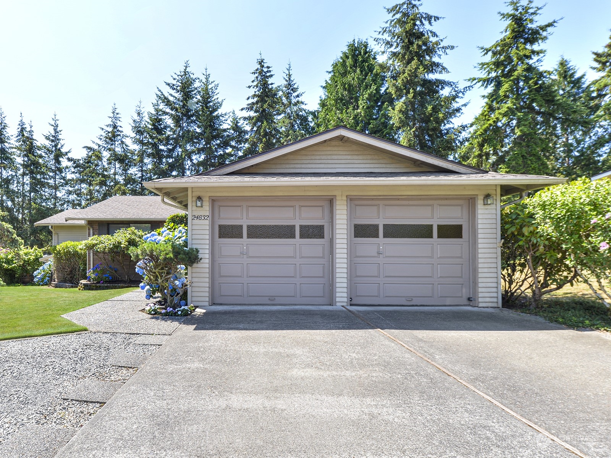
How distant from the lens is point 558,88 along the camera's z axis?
21.9 meters

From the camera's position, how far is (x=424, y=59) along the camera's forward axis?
18312 mm

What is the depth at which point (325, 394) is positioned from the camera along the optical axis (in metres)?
2.71

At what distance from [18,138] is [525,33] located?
39117 millimetres

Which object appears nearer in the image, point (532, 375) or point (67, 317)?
point (532, 375)

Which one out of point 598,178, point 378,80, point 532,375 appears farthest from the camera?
point 378,80

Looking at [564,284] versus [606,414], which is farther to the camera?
[564,284]

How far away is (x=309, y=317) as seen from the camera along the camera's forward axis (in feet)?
17.3

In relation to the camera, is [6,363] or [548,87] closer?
[6,363]

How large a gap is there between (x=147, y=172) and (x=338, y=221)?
80.0ft

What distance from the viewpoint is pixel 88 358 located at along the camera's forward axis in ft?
11.6

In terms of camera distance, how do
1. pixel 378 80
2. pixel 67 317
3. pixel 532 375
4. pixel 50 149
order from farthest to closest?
pixel 50 149, pixel 378 80, pixel 67 317, pixel 532 375

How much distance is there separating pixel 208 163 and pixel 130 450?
23.6 m

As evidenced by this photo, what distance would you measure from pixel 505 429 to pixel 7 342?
225 inches

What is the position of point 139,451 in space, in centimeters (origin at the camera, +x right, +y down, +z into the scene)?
(-106, 143, 197)

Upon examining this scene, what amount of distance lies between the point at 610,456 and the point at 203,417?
271 cm

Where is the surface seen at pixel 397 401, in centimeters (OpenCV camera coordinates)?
(77, 145, 259)

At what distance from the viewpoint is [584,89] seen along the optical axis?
22297 millimetres

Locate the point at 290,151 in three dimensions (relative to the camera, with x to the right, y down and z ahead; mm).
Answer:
(-335, -1675, 6656)

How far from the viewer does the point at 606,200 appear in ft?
15.5

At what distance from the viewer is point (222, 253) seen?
6156 mm

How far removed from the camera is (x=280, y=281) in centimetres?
616

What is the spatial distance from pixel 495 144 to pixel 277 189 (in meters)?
15.2
